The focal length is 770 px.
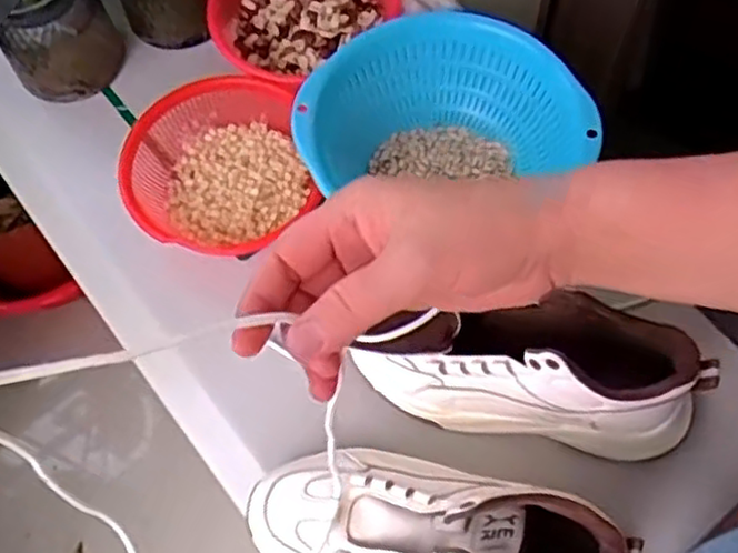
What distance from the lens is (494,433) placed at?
61.0cm

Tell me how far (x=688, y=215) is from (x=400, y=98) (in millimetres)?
460

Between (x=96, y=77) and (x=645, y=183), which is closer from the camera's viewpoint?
(x=645, y=183)

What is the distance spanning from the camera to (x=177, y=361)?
0.648m

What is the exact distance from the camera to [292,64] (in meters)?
0.734

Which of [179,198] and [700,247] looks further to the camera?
[179,198]

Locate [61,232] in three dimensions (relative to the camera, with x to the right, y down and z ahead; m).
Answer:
(-0.281, -0.040, 0.708)

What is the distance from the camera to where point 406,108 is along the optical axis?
73.2 centimetres

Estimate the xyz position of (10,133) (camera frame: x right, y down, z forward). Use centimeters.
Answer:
(-34.8, -13.9, 75.2)

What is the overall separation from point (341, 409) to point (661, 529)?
0.860ft

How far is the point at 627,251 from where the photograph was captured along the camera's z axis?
307 millimetres

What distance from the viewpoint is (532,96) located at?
68.3cm

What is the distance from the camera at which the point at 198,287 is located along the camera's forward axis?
67.3 cm

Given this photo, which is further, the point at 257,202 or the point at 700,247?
the point at 257,202

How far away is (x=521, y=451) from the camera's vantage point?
2.003 ft

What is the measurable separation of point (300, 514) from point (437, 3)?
0.447 m

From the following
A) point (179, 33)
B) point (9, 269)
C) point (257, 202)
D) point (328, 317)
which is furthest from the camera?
point (9, 269)

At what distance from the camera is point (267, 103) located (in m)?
0.717

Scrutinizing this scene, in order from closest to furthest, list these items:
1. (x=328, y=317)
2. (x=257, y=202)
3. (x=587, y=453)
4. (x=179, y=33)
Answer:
1. (x=328, y=317)
2. (x=587, y=453)
3. (x=257, y=202)
4. (x=179, y=33)

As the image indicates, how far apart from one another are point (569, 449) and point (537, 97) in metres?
0.302

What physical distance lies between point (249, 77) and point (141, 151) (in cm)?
12.0

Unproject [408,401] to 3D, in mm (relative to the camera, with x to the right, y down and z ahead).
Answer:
(31, 99, 612)

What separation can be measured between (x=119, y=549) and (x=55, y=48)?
34.41 inches
